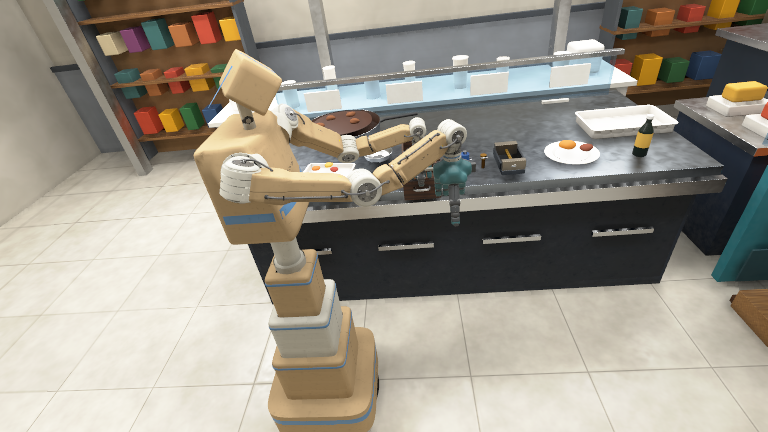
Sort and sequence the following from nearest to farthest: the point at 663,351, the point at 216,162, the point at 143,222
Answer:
the point at 216,162 → the point at 663,351 → the point at 143,222

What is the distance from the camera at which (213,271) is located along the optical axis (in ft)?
9.880

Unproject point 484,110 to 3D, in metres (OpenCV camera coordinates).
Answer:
(0.726, -0.762, 2.811)

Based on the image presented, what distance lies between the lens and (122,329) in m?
2.626

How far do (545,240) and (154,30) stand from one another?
13.398 ft

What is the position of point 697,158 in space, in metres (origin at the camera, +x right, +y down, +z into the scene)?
(1.598, -0.293, 1.983)

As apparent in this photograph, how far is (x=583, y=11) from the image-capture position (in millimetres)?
4136

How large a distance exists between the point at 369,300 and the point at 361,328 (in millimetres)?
429

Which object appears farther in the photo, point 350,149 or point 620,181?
point 620,181

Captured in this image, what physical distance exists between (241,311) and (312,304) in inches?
50.62

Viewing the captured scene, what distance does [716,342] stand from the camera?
2069 mm

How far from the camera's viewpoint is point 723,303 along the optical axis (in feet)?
7.415

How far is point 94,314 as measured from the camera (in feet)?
9.101

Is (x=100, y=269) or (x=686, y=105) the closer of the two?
(x=686, y=105)

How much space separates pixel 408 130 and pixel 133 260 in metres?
2.792

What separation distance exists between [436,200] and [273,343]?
133.6 centimetres

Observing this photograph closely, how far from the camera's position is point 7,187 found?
4.055 metres

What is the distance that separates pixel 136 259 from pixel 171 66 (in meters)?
2.220

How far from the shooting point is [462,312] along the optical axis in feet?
7.940

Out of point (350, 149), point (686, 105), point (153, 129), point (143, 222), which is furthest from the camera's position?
point (153, 129)

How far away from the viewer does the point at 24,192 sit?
4227 mm

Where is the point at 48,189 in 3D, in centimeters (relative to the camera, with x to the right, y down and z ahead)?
(-388.3, -30.7, 450.5)

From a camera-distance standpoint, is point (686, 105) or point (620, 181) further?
point (686, 105)
